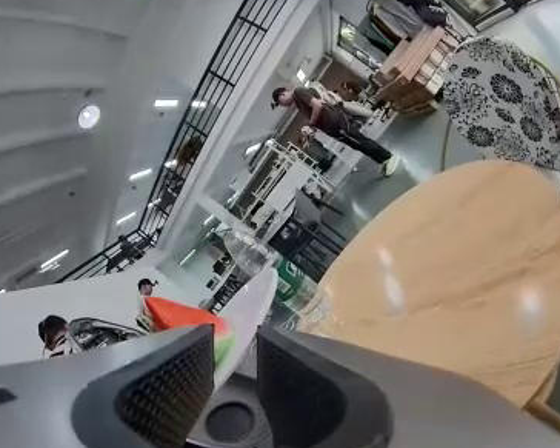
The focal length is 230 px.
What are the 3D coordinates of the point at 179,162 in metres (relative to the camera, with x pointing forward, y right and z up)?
(5.091, -2.370, 1.479)

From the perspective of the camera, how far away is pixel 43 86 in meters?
2.647

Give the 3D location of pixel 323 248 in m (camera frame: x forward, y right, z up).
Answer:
(2.552, 0.477, -0.266)

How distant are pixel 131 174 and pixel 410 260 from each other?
21.571ft

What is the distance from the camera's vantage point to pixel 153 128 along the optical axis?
4756 mm

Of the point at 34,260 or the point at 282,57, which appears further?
the point at 34,260

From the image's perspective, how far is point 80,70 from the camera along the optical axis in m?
3.117

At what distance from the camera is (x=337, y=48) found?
5.001 metres

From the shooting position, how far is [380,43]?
125.49 inches

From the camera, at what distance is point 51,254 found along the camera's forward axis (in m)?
4.979

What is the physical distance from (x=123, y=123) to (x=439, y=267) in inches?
244.10

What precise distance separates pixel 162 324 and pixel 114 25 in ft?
18.988

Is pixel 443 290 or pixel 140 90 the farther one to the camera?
pixel 140 90

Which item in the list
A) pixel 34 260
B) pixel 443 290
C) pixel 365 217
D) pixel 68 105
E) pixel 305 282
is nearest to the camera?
pixel 443 290

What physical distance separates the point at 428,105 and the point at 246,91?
302.8cm

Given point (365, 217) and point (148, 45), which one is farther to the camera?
point (148, 45)

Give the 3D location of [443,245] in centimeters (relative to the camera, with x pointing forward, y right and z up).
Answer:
(35.5, 26.8, -3.6)

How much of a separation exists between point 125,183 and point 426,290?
22.319ft

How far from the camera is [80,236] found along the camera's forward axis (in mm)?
5700

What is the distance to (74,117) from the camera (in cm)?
367.2

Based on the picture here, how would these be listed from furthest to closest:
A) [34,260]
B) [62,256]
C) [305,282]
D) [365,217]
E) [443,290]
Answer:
[62,256]
[34,260]
[365,217]
[305,282]
[443,290]

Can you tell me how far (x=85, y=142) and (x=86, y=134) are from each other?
0.214 metres

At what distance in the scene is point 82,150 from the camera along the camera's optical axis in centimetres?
434.2
